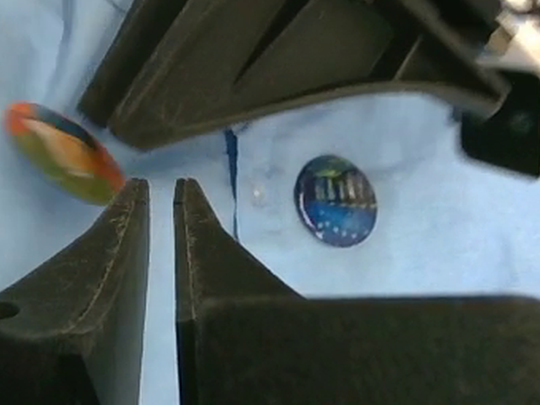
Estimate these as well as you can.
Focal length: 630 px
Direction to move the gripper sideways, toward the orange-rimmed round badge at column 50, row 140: left.
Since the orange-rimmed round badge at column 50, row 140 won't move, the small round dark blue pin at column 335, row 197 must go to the left in the image to meet it.
